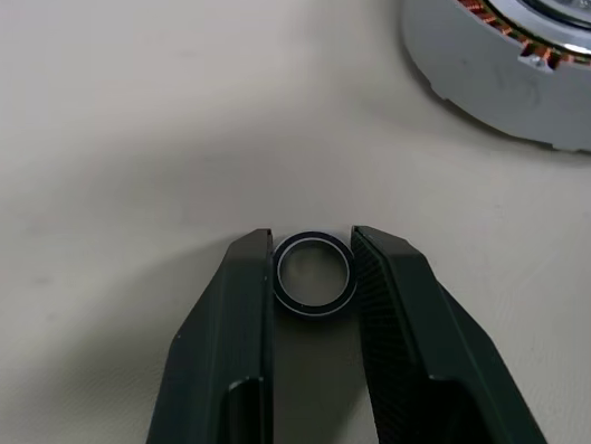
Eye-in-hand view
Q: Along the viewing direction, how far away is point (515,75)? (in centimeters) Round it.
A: Roughly 10 cm.
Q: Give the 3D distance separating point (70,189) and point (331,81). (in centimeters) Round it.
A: Looks like 8 cm.
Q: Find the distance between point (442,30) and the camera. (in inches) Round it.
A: Point (442,30) sits about 4 in away.
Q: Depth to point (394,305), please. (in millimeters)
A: Its depth is about 69 mm.
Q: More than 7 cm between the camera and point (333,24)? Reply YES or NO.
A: YES
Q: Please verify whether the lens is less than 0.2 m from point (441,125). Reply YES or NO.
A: YES
